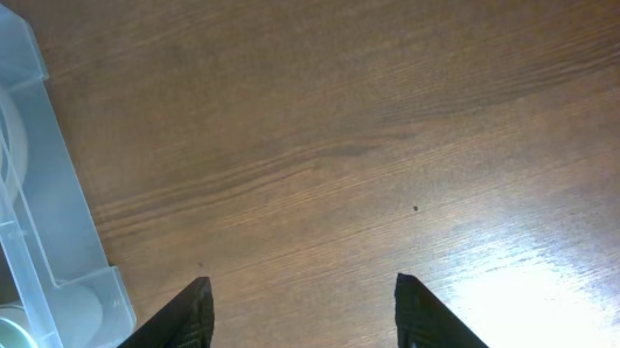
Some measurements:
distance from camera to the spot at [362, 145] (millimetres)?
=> About 379 mm.
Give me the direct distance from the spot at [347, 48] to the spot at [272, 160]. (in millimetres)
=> About 135 mm.
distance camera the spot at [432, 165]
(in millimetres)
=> About 380 mm.
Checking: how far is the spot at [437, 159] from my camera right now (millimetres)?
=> About 379 mm.
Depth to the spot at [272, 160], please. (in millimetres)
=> About 378 mm.
